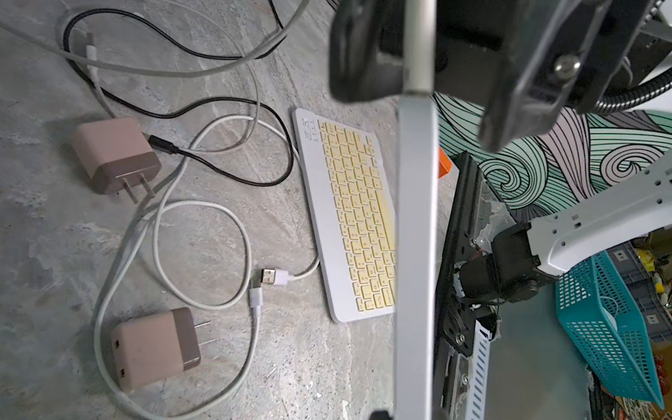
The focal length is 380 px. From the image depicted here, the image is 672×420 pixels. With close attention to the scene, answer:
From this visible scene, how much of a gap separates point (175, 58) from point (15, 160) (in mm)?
165

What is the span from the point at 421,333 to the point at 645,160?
81.4cm

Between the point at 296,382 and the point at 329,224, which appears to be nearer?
the point at 296,382

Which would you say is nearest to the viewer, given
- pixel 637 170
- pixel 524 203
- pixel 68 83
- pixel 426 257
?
pixel 426 257

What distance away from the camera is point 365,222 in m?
0.49

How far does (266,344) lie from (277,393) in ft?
0.13

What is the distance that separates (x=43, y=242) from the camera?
0.969 feet

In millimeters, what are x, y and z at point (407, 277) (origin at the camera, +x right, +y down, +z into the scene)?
(14, 12, 73)

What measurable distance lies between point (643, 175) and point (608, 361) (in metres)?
0.55

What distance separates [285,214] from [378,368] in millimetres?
187

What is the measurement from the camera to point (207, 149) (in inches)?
15.63

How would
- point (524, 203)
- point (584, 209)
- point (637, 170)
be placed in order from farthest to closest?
point (524, 203)
point (637, 170)
point (584, 209)

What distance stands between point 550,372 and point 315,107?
0.61 metres

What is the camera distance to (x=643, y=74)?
0.653ft

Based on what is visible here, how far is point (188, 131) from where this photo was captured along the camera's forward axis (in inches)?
15.42

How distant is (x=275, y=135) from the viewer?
0.46 m

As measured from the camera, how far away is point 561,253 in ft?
1.44

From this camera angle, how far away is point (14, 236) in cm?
28.9

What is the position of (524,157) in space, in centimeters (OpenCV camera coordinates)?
(38.7, -10.1, 73.5)

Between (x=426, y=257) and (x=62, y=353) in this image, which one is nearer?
(x=426, y=257)

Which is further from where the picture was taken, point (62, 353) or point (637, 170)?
point (637, 170)

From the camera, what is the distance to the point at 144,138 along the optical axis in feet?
1.10

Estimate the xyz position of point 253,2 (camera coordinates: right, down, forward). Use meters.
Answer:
(-0.099, -0.248, 0.519)
